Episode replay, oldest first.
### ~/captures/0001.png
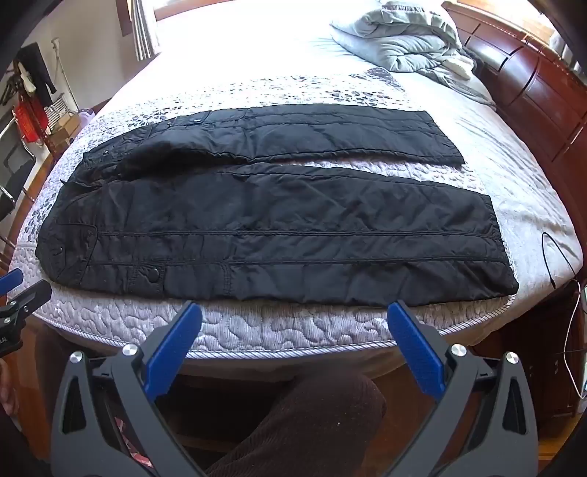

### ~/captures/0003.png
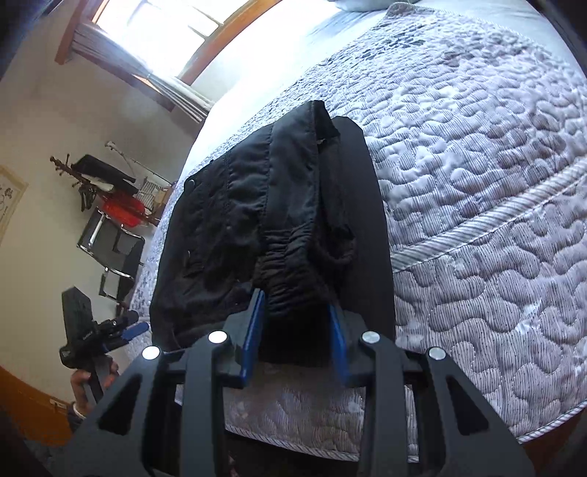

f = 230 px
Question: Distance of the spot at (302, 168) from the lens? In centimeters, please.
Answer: 14

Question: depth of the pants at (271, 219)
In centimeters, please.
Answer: 13

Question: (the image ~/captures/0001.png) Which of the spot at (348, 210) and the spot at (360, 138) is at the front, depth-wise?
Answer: spot at (348, 210)

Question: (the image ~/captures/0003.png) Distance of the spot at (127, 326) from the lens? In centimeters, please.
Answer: 23

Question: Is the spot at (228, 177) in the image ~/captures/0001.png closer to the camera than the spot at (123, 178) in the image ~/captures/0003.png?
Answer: Yes.

